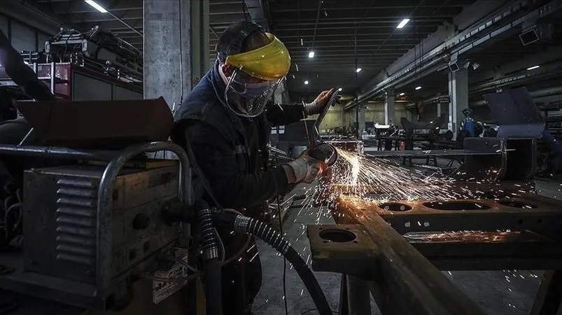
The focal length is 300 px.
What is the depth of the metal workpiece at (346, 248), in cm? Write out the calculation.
Endpoints: (310, 251), (377, 252)
Physical size ≈ 20.8 cm
Apparent size = √((377 − 310)² + (252 − 251)²) = 67 px
Depth = focal length × physical size ÷ apparent size = 300 × 20.8 ÷ 67 = 93.1 cm
